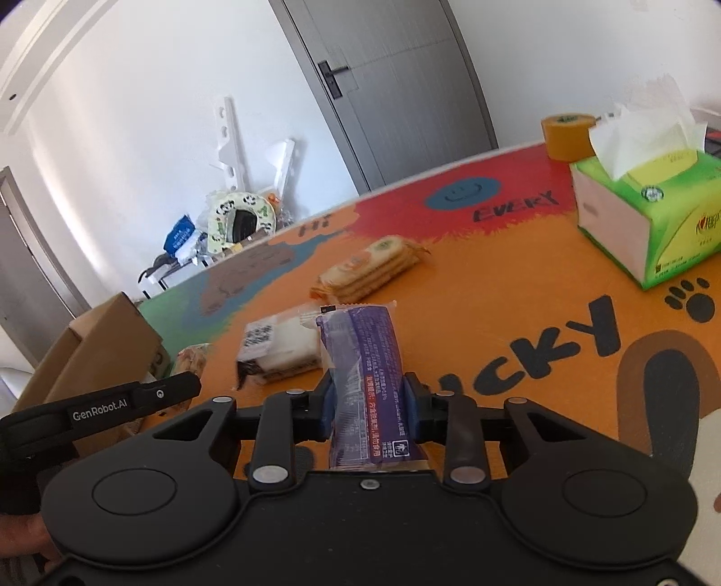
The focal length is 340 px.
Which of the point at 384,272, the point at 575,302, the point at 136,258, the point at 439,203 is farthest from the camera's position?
the point at 136,258

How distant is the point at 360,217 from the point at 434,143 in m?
1.54

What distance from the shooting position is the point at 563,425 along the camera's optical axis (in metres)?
0.07

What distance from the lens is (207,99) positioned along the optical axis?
149.6 centimetres

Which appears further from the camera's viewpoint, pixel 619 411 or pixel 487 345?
pixel 487 345

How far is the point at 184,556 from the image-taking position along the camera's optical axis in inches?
1.29

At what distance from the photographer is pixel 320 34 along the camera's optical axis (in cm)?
134.9

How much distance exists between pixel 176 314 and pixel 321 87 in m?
1.57

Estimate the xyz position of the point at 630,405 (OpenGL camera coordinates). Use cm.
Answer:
(12.8, -5.3, -12.2)

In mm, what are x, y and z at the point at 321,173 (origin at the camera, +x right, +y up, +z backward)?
(-275, 704, -1802)

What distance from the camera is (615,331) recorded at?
0.519 ft

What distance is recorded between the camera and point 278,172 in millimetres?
1699

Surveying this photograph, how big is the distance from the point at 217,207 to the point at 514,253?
1.60m

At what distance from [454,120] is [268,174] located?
109.0cm

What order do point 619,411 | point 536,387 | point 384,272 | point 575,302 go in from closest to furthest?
point 619,411
point 536,387
point 575,302
point 384,272

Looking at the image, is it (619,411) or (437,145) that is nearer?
(619,411)

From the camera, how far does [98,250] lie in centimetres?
197.8

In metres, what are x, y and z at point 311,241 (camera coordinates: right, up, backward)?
(-0.078, 0.074, -0.437)

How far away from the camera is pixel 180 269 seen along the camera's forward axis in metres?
1.95

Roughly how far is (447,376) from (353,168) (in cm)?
178.5

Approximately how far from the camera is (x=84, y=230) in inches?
73.44

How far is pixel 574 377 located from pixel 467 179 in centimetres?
32.6

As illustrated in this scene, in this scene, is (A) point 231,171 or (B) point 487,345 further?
(A) point 231,171
